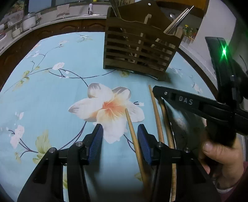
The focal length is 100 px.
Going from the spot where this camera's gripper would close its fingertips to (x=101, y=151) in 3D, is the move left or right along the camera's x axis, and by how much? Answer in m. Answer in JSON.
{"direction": "left", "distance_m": 0.023}

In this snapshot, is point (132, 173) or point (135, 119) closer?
point (132, 173)

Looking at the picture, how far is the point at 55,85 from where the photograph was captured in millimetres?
151

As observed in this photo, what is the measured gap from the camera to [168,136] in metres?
0.13

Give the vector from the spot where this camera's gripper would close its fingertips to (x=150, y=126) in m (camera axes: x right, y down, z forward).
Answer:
(0.048, 0.003, 0.009)

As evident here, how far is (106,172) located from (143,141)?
59mm

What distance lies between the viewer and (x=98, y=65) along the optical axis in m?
0.21

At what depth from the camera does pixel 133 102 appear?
0.16m

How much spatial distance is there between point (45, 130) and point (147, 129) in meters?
0.15

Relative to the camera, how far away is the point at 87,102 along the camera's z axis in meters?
0.14

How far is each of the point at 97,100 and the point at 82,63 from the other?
117 millimetres

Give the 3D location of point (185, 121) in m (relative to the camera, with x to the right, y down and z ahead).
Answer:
(0.131, 0.039, 0.156)

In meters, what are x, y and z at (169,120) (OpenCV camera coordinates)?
(0.088, 0.034, 0.150)

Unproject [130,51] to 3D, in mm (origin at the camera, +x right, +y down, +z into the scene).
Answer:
(21, -99, 167)

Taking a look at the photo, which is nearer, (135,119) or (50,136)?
(50,136)

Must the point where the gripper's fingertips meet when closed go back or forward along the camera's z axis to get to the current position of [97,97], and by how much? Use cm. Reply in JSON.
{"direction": "forward", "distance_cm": 2.3}

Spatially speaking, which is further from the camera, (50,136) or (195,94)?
(195,94)

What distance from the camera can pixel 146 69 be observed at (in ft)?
0.66

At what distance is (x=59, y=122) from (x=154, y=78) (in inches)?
8.49

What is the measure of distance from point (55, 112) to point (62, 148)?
0.187ft

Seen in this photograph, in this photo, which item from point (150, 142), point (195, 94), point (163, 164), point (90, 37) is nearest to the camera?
point (163, 164)

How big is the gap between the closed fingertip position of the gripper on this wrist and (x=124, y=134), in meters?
0.01

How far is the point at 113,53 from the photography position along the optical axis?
175mm

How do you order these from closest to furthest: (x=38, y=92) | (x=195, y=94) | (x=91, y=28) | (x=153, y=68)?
(x=38, y=92), (x=153, y=68), (x=195, y=94), (x=91, y=28)

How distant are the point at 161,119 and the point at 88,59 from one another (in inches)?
8.40

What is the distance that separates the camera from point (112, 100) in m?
0.16

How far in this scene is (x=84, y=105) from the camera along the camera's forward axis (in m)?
0.14
